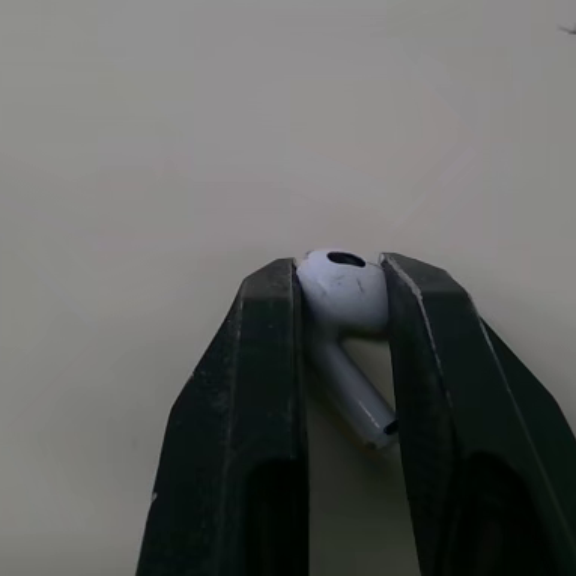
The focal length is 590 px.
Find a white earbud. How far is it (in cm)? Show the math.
Pixel: (345, 298)
Opposite edges: (337, 251), (368, 444)
Size in the image = sqrt((368 - 337)**2 + (444 - 251)**2) = 195 px
Physical size ~ 3.0 cm
Distance from the camera = focal length * physical size / size in the image = 590 * 3.0 / 195 = 9.1 cm
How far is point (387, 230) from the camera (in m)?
0.11
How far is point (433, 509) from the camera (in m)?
0.07
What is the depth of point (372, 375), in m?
0.09
